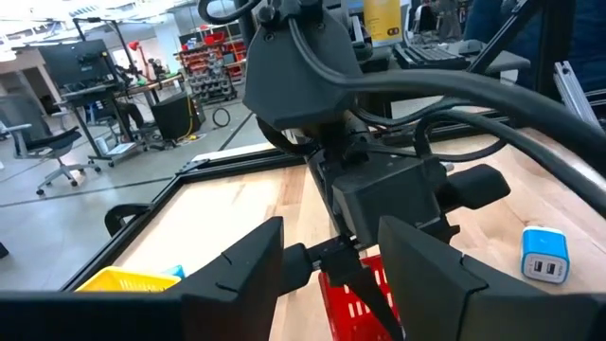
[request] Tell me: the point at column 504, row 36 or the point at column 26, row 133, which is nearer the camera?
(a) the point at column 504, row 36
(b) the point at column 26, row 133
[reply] (a) the point at column 504, row 36
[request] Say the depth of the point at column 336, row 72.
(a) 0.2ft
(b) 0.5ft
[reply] (b) 0.5ft
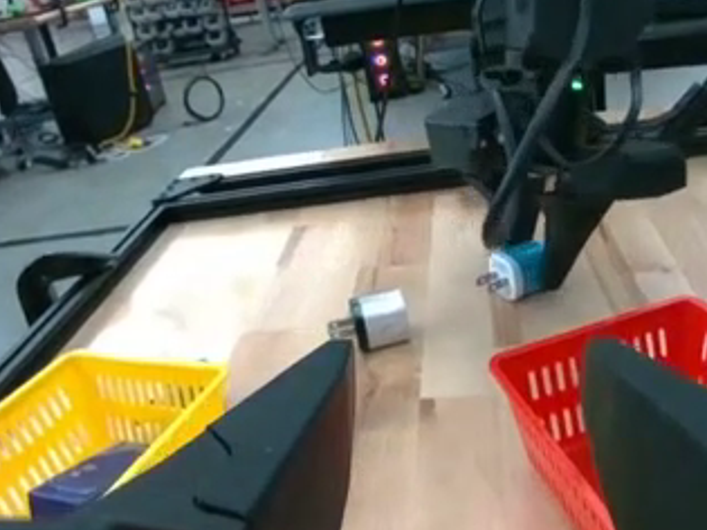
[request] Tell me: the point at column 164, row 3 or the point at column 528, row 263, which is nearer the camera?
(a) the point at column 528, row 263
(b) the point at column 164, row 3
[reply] (a) the point at column 528, row 263
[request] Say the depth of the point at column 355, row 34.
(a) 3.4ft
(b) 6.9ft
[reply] (a) 3.4ft
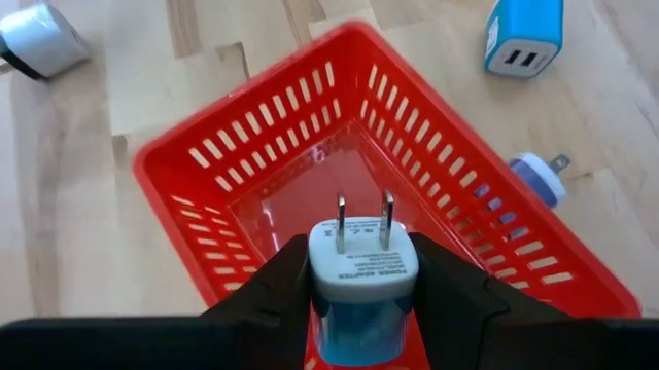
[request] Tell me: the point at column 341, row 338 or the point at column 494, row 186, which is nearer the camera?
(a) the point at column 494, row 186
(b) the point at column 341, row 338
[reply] (b) the point at column 341, row 338
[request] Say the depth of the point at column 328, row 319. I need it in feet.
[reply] 0.3ft.
